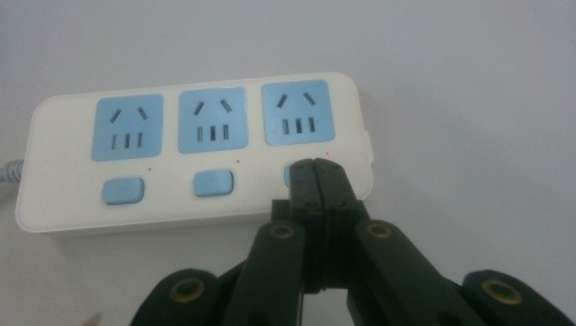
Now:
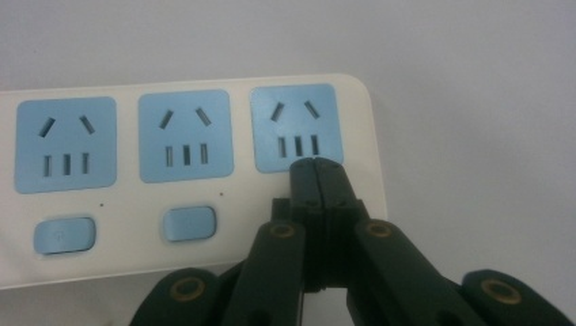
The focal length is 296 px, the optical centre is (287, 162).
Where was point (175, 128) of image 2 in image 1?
[205, 114]
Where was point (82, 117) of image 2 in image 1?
[139, 108]
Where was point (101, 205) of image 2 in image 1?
[149, 169]
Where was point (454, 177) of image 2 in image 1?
[441, 160]
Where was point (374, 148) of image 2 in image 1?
[360, 127]
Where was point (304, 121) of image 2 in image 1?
[303, 107]
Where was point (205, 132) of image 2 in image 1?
[227, 117]
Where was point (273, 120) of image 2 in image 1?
[279, 107]
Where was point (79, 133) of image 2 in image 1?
[137, 119]
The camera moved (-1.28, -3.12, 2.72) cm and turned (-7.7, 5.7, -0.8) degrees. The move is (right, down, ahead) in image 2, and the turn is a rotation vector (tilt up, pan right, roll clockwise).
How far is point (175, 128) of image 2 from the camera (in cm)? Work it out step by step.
In image 1: (205, 114)
Lens distortion: small
Corrected for the turn = (205, 114) rotated by (7.7, -5.7, 0.8) degrees = (170, 68)
Parallax in y = 68 - 128 = -60 px
Pixels from centre = 68 - 162 = -94 px
Depth = (focal length · move down - pixels from centre · move ahead) / parallax = (296 · (-3.12) - (-94) · 2.72) / (-60) = (-923.52 - (-255.68)) / (-60) = -667.84 / (-60) = 11.1 cm
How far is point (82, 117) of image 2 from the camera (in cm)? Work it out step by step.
In image 1: (139, 108)
Lens distortion: small
Corrected for the turn = (139, 108) rotated by (7.7, -5.7, 0.8) degrees = (95, 58)
Parallax in y = 58 - 117 = -59 px
Pixels from centre = 58 - 162 = -104 px
Depth = (focal length · move down - pixels from centre · move ahead) / parallax = (296 · (-3.12) - (-104) · 2.72) / (-59) = (-923.52 - (-282.88)) / (-59) = -640.64 / (-59) = 10.9 cm
